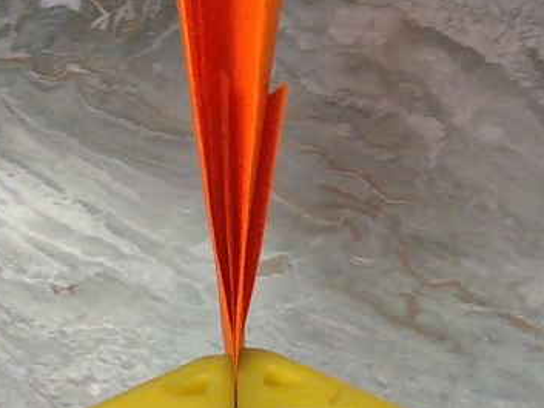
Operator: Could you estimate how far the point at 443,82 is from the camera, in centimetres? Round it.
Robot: About 20 centimetres.
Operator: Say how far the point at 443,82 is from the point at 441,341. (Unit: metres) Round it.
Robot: About 0.08 metres.
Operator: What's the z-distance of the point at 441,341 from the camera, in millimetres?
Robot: About 194 millimetres.
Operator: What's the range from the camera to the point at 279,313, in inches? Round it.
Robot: About 8 inches.
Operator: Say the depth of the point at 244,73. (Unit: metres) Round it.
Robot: About 0.08 metres.
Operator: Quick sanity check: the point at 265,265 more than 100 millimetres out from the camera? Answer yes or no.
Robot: Yes.
